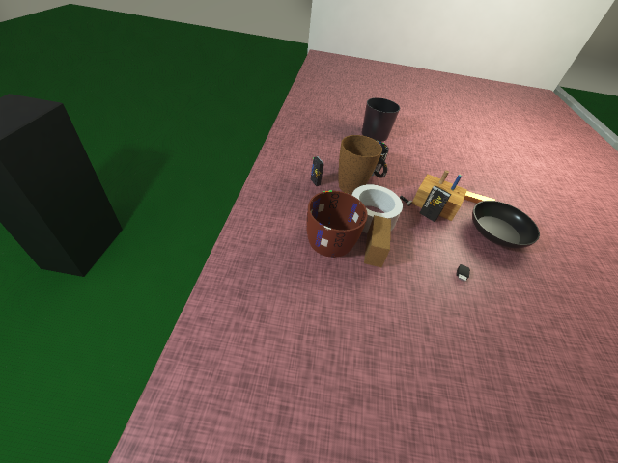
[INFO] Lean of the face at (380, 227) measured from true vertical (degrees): 90
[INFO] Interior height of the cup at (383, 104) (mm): 85
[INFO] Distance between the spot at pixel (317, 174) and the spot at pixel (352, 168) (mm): 90
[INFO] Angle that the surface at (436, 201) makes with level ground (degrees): 90
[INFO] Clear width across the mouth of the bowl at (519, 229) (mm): 131
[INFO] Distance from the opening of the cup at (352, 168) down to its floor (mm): 104
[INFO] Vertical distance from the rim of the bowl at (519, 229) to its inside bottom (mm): 30
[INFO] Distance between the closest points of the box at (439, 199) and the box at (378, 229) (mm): 130
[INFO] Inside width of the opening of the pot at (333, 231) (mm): 102
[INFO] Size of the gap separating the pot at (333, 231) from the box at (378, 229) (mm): 18
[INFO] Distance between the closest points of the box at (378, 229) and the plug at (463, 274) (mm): 142
